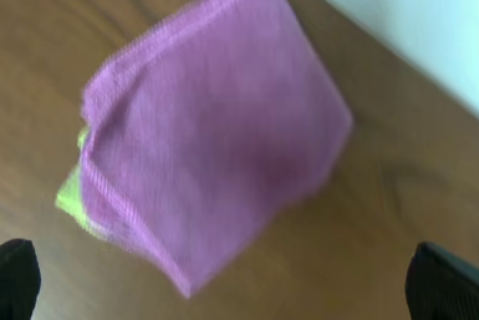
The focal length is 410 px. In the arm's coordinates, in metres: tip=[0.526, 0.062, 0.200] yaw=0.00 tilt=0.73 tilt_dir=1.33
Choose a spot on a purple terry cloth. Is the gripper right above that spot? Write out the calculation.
Purple terry cloth: at (218, 117)
Where the gripper would land: (164, 239)
Gap right in the picture ≈ 0.023 m
Gap up in the picture ≈ 0.064 m
Picture right, in the arm's axes = (cos(yaw), sin(yaw)) = (cos(0.00), sin(0.00)) = (1.000, 0.000)
Picture up, in the arm's axes = (-sin(yaw), cos(yaw)) = (0.000, 1.000)
Move = gap right · picture right + gap up · picture up = 0.023 · (1.000, 0.000) + 0.064 · (0.000, 1.000) = (0.023, 0.064) m
New position = tip + move = (0.526, 0.062) + (0.023, 0.064) = (0.549, 0.126) m
Distance to move = √(0.023² + 0.064²) = 0.068 m
Lined up (within 0.02 m)? 0.068 ≥ 0.02, so no
